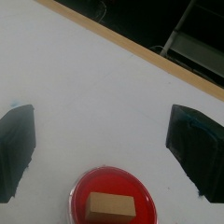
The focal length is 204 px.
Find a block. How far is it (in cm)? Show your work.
Position in the image: (111, 206)
Edges: (86, 206), (135, 209)
Apparent size = √((135 - 86)² + (209 - 206)²) = 49 px
True size ≈ 3.7 cm
Distance = focal length · true size / apparent size = 204 · 3.7 / 49 = 15.4 cm
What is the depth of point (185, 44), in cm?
147.0
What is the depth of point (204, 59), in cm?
143.8
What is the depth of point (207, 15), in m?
1.294
